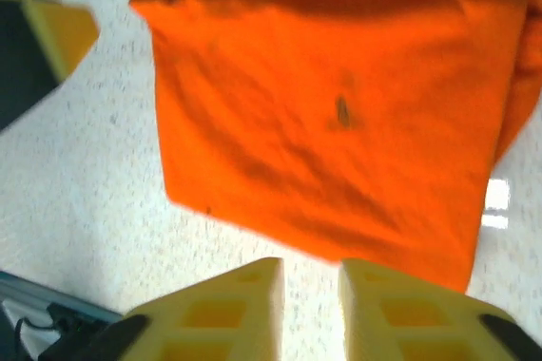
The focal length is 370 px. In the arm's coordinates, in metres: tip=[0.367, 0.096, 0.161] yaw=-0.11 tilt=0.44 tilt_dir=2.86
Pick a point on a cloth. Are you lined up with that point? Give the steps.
Cloth: pixel (345, 94)
Going straight down, the gripper lands at: (410, 117)
Offset right in the image ≈ -0.038 m
Offset up in the image ≈ 0.009 m
Image right, in the arm's axes = (cos(yaw), sin(yaw)) = (cos(-0.11), sin(-0.11)) = (0.994, -0.110)
Image up, in the arm's axes = (-sin(yaw), cos(yaw)) = (0.110, 0.994)
Move = offset right × image right + offset up × image up = -0.038 × (0.994, -0.110) + 0.009 × (0.110, 0.994) = (-0.037, 0.013) m
New position = tip + move = (0.367, 0.096) + (-0.037, 0.013) = (0.330, 0.109) m
Distance to move = √((-0.037)² + 0.013²) = 0.039 m
Lined up (within 0.02 m)? 0.039 ≥ 0.02, so no
